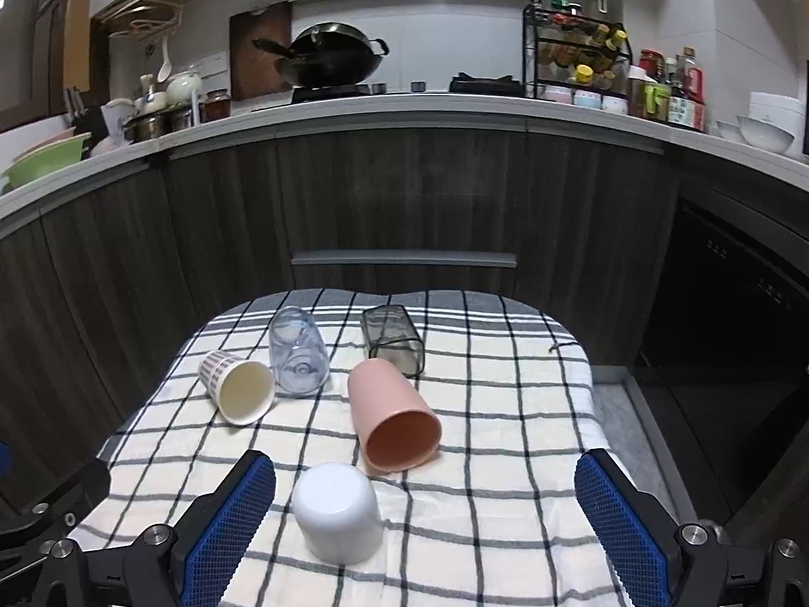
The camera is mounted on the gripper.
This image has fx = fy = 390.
> Set the gripper width for the pink cup at column 392, row 400: how wide is it?
To fit around the pink cup at column 392, row 400, the fingers should spread 6.5 cm.
> From the image, estimate how long the pink cup at column 392, row 400 really is.
The span of the pink cup at column 392, row 400 along its longest direction is 11.7 cm.
> So which is further, the white cup at column 239, row 386 or the wok at column 341, row 67?
For the white cup at column 239, row 386 versus the wok at column 341, row 67, the deeper object is the wok.
